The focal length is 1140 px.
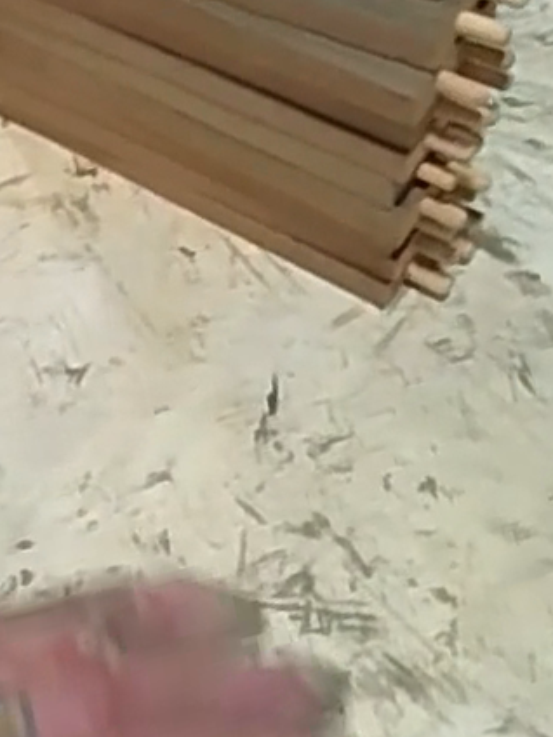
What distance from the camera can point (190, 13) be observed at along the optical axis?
1.260 ft

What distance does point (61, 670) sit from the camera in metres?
0.35

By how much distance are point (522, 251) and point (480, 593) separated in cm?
14.6

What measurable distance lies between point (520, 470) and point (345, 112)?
14.6 centimetres

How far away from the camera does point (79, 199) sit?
492mm

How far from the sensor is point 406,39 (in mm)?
353

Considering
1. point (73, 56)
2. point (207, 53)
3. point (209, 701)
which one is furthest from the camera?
point (73, 56)

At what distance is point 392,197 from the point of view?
399 mm

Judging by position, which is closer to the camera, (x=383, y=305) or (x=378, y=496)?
(x=378, y=496)

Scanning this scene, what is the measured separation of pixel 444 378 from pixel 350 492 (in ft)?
0.20

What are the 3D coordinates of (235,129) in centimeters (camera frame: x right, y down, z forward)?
(-1.5, -8.8, 41.7)

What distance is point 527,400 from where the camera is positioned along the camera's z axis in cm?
43.5

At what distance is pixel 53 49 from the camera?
0.45 m

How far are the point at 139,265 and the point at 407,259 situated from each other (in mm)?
110

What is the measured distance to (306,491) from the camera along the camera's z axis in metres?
0.42

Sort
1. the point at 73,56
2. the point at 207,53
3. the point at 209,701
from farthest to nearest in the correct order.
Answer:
the point at 73,56
the point at 207,53
the point at 209,701

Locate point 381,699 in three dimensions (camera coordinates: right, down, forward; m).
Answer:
(0.034, 0.104, 0.381)

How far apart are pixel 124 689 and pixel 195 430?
0.11m

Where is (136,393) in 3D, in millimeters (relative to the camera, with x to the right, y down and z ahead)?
(-53, 9, 443)

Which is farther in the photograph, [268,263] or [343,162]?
[268,263]

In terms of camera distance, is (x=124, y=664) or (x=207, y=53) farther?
(x=207, y=53)

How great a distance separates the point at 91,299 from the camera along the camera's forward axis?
0.46 meters

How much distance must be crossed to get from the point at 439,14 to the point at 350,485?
0.559 feet
